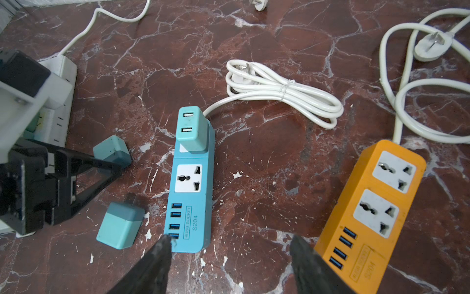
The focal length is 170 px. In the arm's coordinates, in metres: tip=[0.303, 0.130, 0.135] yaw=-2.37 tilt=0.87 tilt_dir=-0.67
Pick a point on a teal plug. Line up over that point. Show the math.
Teal plug: at (192, 129)
Spot straight below the gripper: (244, 232)
Error right in the image ≈ -0.050 m
Error up in the image ≈ 0.098 m
Image right, in the arm's axes = (cos(yaw), sin(yaw)) = (cos(-2.37), sin(-2.37)) = (-0.717, -0.697)
Image up, in the arm's axes = (-sin(yaw), cos(yaw)) = (0.697, -0.717)
Move = error right × image right + error up × image up = -0.050 × (-0.717, -0.697) + 0.098 × (0.697, -0.717) = (0.104, -0.035) m
Goal = tip + move = (0.303, 0.130) + (0.104, -0.035) = (0.407, 0.095) m
Distance to move = √(0.104² + (-0.035)²) = 0.110 m
Lined up before moving (within 0.02 m)? 0.110 ≥ 0.02, so no
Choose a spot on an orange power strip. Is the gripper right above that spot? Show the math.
Orange power strip: at (376, 208)
Spot straight below the gripper: (244, 232)
Error right in the image ≈ 0.141 m
Error up in the image ≈ 0.025 m
Image right, in the arm's axes = (cos(yaw), sin(yaw)) = (cos(-2.37), sin(-2.37)) = (-0.717, -0.697)
Image up, in the arm's axes = (-sin(yaw), cos(yaw)) = (0.697, -0.717)
Move = error right × image right + error up × image up = 0.141 × (-0.717, -0.697) + 0.025 × (0.697, -0.717) = (-0.084, -0.116) m
Goal = tip + move = (0.303, 0.130) + (-0.084, -0.116) = (0.219, 0.014) m
Distance to move = √((-0.084)² + (-0.116)²) = 0.143 m
Lined up (within 0.02 m)? 0.143 ≥ 0.02, so no
